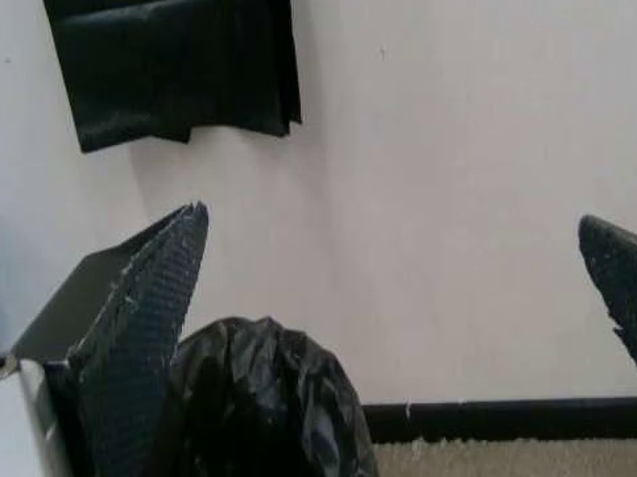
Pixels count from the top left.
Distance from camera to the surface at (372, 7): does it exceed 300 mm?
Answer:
Yes.
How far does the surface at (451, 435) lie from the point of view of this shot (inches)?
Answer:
25.5
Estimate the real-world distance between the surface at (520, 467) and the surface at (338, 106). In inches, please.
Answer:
18.1
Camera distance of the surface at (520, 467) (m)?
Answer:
0.607
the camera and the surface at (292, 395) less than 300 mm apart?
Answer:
No.
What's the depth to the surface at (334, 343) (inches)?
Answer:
25.3
